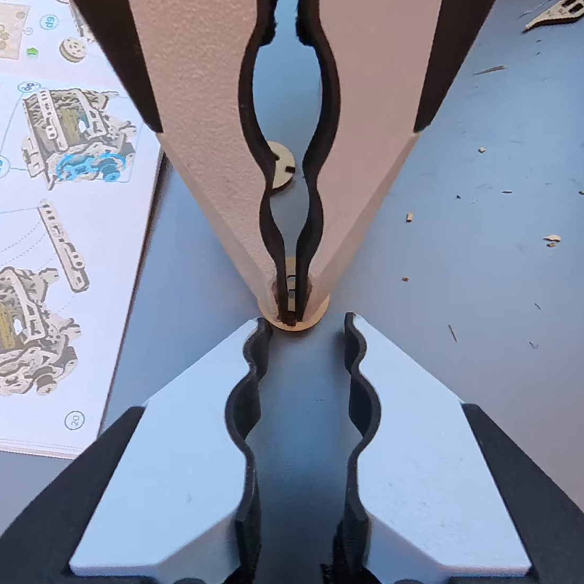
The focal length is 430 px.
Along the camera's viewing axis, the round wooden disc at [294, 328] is 15 centimetres out.
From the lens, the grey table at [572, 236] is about 18 centimetres away.
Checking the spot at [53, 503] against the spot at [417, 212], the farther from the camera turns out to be the spot at [417, 212].
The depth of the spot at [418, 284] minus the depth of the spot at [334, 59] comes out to 7 centimetres.
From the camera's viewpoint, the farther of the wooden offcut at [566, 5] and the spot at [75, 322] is the wooden offcut at [566, 5].
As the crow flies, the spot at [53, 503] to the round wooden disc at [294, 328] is 10 centimetres.
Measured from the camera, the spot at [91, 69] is 21 centimetres away.
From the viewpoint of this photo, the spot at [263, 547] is 12 centimetres away.
